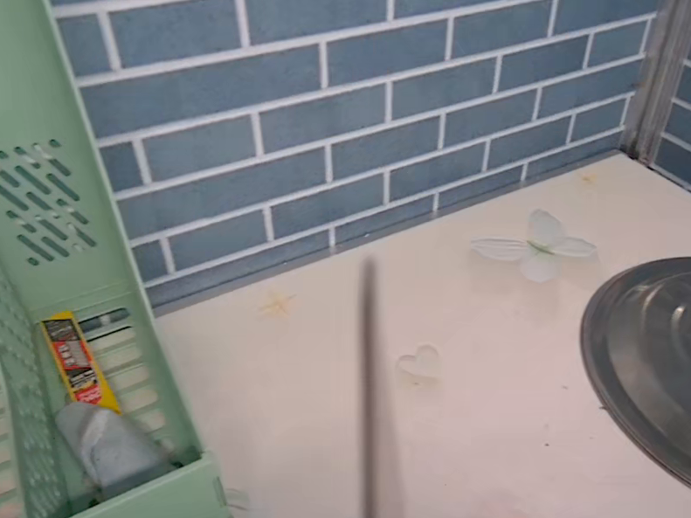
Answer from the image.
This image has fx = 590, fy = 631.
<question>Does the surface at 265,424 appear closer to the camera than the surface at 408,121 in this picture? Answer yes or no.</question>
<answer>yes</answer>
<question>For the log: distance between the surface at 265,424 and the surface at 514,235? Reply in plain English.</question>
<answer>Measured point to point, the surface at 265,424 and the surface at 514,235 are 29.4 centimetres apart.</answer>
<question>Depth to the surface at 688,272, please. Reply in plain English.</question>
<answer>The depth at the surface at 688,272 is 48.8 centimetres.</answer>
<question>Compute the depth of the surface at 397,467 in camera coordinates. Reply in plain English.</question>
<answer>The z-distance from the camera to the surface at 397,467 is 36.2 centimetres.</answer>
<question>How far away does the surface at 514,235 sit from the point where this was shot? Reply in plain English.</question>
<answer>The surface at 514,235 has a depth from the camera of 55.4 centimetres.</answer>
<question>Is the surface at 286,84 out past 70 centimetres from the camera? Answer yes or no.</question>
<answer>no</answer>
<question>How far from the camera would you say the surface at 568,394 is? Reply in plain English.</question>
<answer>In this image, the depth of the surface at 568,394 is roughly 40.8 centimetres.</answer>
